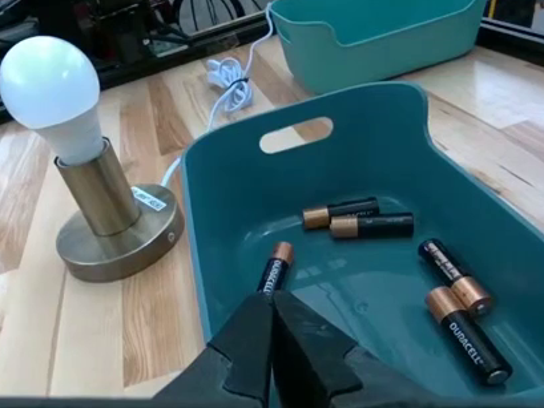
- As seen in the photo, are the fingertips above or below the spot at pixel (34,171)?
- Below
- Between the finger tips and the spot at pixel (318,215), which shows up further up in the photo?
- The spot at pixel (318,215)
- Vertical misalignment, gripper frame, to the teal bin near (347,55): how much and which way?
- Up 7.4 cm
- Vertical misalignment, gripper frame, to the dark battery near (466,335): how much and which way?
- Down 5.4 cm
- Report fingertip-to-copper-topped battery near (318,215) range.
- Approx. 18.4 cm
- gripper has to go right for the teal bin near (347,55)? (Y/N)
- Y
